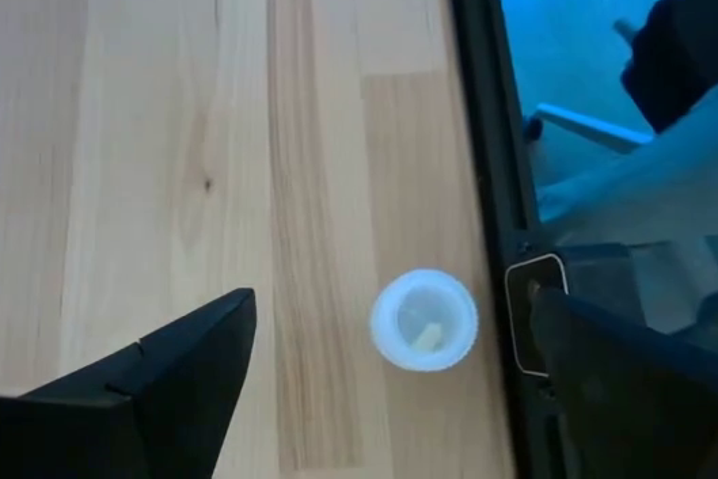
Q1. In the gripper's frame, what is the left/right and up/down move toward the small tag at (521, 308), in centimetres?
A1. Right 5.7 centimetres, down 3.0 centimetres.

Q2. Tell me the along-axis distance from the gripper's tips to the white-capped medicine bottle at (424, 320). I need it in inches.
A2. ~1.0 inches.

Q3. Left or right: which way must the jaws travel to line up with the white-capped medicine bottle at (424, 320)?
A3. Right.

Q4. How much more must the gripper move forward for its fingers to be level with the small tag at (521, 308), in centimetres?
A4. ~5.8 centimetres.

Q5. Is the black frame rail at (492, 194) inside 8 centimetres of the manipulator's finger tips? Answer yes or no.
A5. No.

